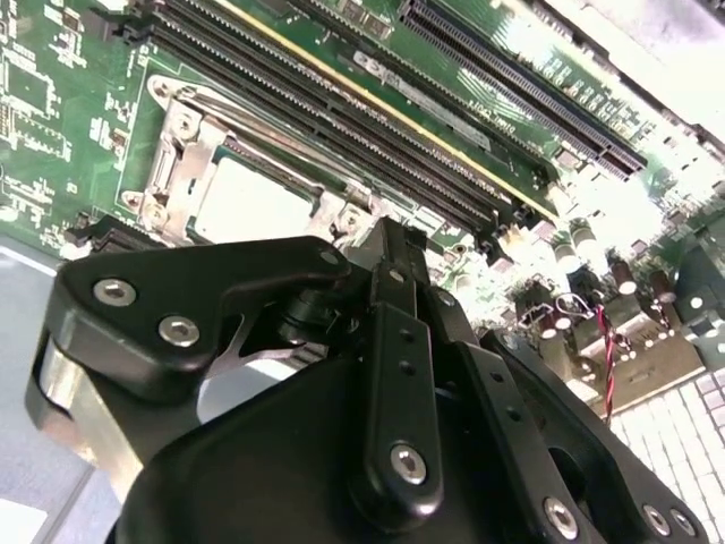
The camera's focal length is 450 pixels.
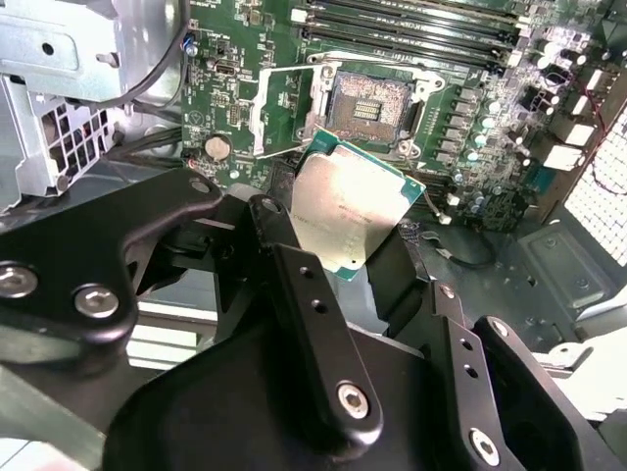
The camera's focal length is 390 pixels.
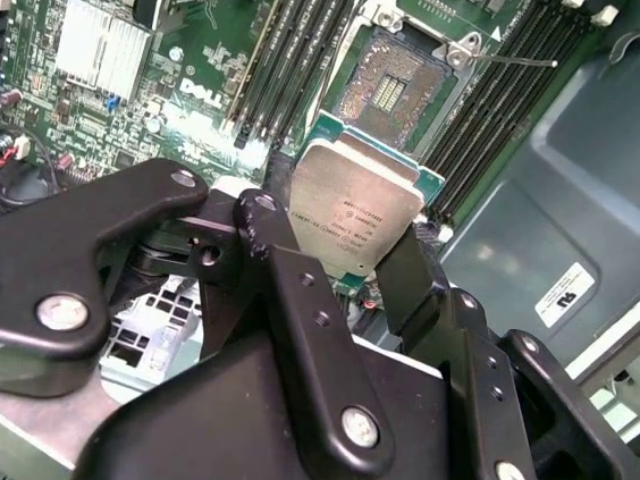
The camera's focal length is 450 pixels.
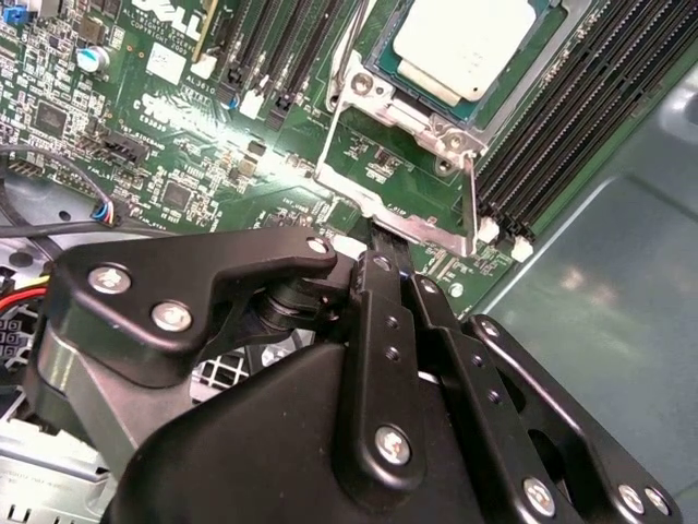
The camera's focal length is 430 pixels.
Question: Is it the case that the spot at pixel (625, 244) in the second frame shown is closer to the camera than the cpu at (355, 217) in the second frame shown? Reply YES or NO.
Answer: NO

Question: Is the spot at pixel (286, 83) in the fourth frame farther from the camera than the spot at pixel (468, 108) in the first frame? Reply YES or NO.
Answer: YES

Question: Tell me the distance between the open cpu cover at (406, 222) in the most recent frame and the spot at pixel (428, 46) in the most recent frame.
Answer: 2.6 inches

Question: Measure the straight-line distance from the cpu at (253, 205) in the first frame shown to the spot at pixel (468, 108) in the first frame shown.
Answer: 3.4 inches

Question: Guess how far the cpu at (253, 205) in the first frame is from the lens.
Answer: 6.8 inches

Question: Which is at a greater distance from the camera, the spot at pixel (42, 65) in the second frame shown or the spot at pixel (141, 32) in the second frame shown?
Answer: the spot at pixel (141, 32) in the second frame shown

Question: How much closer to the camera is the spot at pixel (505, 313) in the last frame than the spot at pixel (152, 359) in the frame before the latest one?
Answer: 2.9 inches

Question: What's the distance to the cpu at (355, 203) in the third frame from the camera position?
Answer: 5.7 inches

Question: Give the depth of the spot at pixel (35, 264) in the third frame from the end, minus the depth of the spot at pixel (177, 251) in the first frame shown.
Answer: -1.0 inches

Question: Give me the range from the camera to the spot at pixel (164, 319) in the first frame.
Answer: 2.8 inches

